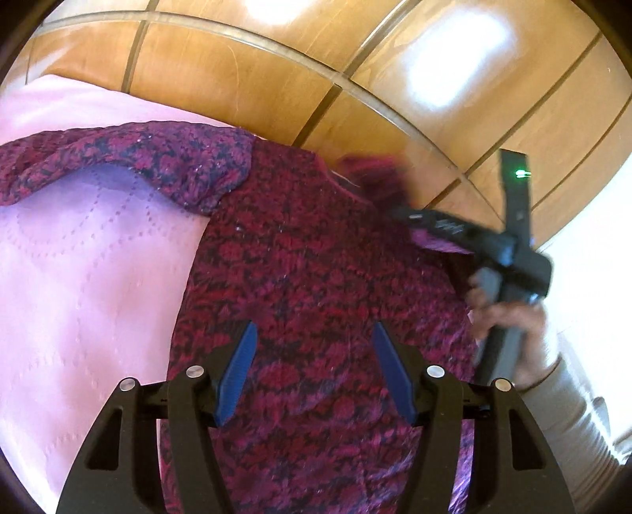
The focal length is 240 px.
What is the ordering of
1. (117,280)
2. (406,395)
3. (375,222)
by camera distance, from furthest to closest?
1. (375,222)
2. (117,280)
3. (406,395)

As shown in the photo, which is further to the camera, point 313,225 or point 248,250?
point 313,225

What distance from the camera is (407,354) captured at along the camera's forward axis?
8.5 centimetres

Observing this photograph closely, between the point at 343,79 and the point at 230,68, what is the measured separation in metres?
0.196

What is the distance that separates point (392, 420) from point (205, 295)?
0.172 metres

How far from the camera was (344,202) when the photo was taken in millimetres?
311

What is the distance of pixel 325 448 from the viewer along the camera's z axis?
12.9cm

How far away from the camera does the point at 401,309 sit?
9.56 inches

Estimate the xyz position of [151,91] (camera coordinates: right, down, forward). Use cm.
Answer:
(-29.1, -30.9, 27.7)

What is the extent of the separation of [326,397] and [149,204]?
0.205m

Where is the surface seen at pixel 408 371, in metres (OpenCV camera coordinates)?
(0.033, 0.038, 0.076)

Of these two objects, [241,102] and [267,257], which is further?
[241,102]

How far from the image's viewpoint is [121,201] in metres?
0.148

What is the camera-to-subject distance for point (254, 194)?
228 millimetres

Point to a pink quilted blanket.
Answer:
(79, 257)

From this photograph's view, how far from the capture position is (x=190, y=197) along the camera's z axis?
182 millimetres

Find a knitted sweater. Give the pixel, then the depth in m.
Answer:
(316,257), 0.224 m

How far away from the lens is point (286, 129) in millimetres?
406

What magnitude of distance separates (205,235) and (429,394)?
17.6 centimetres
